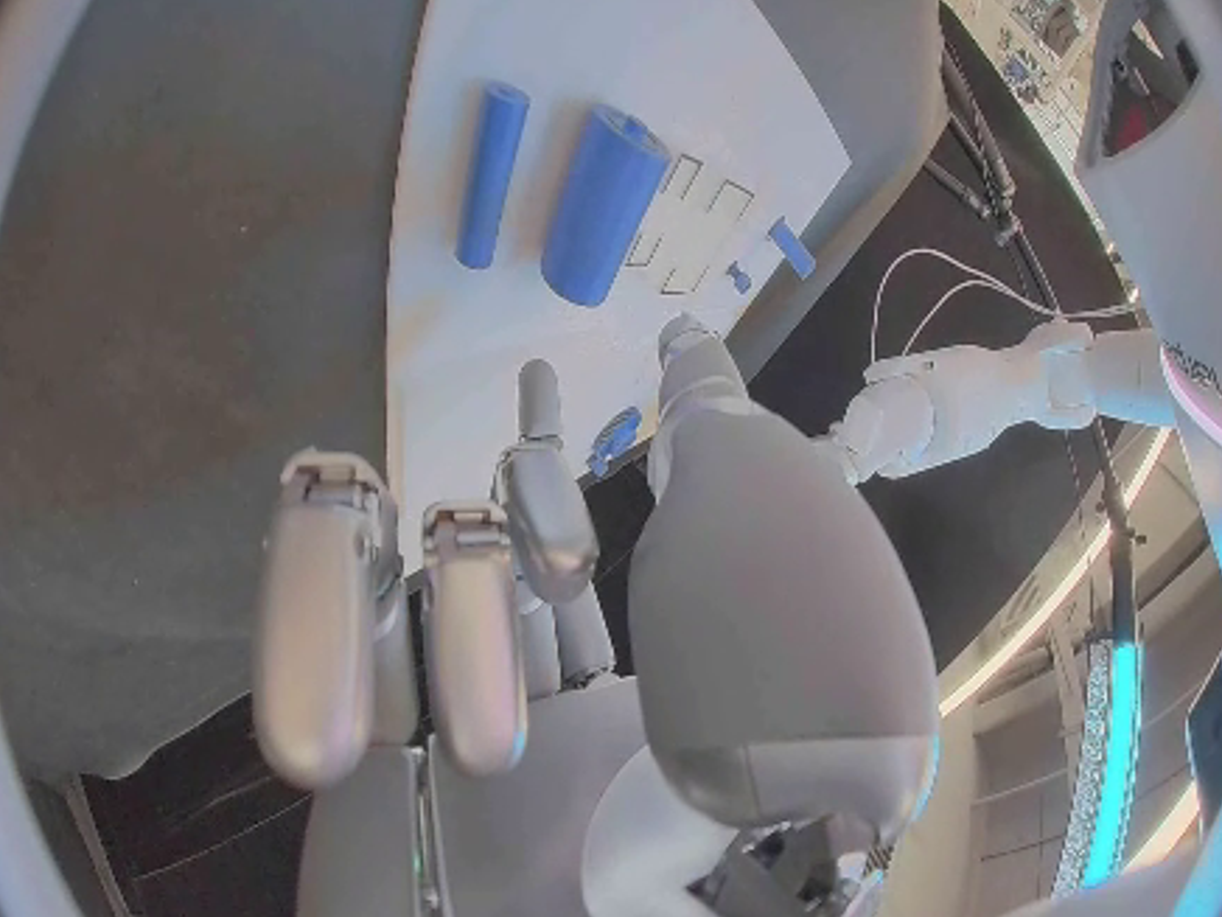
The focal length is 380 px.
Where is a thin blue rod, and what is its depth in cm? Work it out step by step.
Pixel: (489, 172)
Edge pixels: (467, 264), (509, 87)
Size in pixels = √((509 - 467)² + (264 - 87)²) = 182 px
Physical size ≈ 4.9 cm
Depth = focal length · physical size / size in pixels = 380 · 4.9 / 182 = 10.2 cm
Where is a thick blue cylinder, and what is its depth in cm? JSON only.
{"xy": [601, 206], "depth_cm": 12.5}
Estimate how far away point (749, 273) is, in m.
0.323
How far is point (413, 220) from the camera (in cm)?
10.5
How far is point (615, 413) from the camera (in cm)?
37.7
